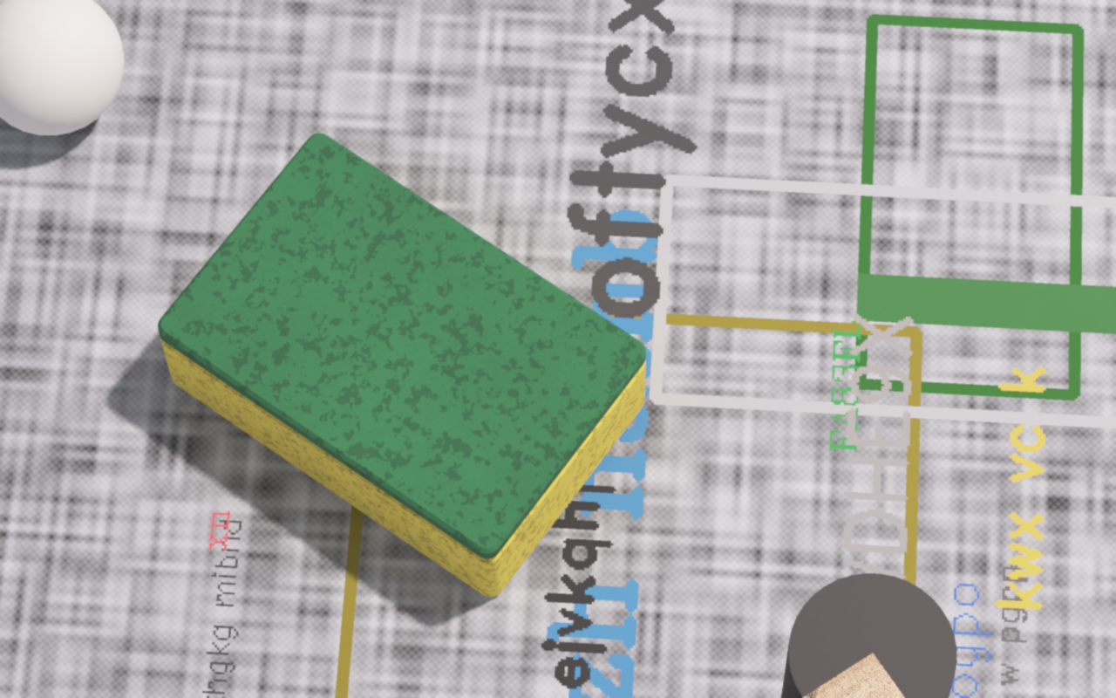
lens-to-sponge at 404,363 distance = 96.8 centimetres
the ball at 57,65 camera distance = 100.1 centimetres
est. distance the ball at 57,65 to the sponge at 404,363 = 12.6 centimetres
